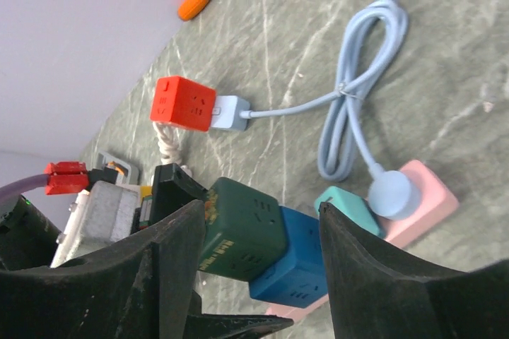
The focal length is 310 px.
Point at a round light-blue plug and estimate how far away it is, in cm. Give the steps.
Pixel: (395, 194)
Edge pixels: (371, 185), (418, 206)
Size in the image = √((418 - 371)² + (206 - 185)²) = 51 px
Actual size ≈ 3.7 cm
Distance from the camera = focal length × actual size / size in the image = 310 × 3.7 / 51 = 22.5 cm
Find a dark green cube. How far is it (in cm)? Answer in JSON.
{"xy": [245, 245], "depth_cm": 21.4}
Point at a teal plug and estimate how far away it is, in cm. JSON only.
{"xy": [349, 203], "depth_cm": 22.6}
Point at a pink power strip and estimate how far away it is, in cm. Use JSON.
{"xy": [405, 229], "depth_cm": 23.0}
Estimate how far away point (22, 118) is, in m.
0.694
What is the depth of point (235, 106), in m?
0.393
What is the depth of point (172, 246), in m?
0.099
